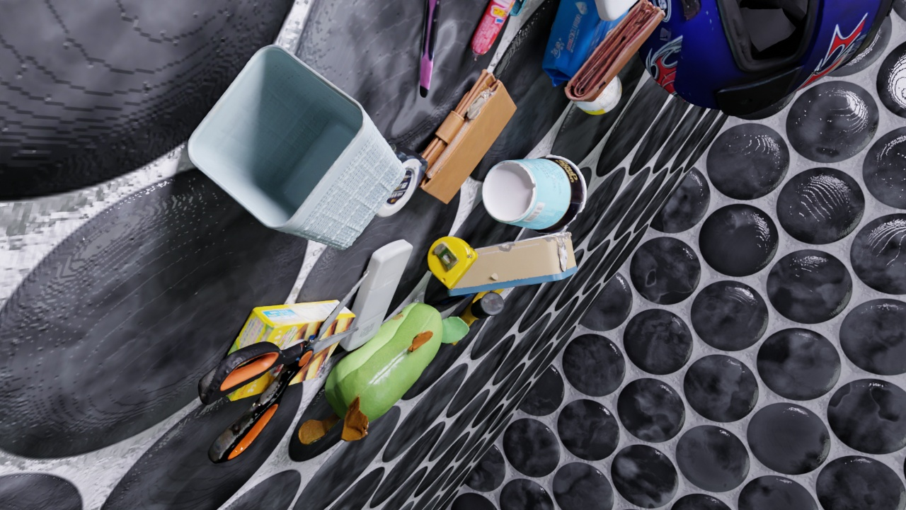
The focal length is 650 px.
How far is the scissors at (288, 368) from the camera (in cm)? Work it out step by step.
Opposite edges: (368, 272), (209, 449)
True size across the view: about 22.0 cm
Apparent size = sqrt((368 - 209)^2 + (449 - 272)^2) = 238 px
Depth = focal length * true size / apparent size = 650 * 22.0 / 238 = 60.1 cm
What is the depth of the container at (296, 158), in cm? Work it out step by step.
Opposite edges: (222, 95), (376, 215)
True size across the view: about 13.1 cm
Apparent size = sqrt((376 - 222)^2 + (215 - 95)^2) = 195 px
Depth = focal length * true size / apparent size = 650 * 13.1 / 195 = 43.7 cm
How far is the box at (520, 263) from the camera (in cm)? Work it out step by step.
Opposite edges: (448, 290), (576, 267)
True size across the view: about 17.5 cm
Apparent size = sqrt((576 - 448)^2 + (290 - 267)^2) = 130 px
Depth = focal length * true size / apparent size = 650 * 17.5 / 130 = 87.5 cm
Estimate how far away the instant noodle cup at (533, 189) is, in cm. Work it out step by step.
Opposite edges: (481, 193), (586, 193)
True size across the view: about 13.7 cm
Apparent size = 586 - 481 = 105 px
Depth = focal length * true size / apparent size = 650 * 13.7 / 105 = 84.8 cm
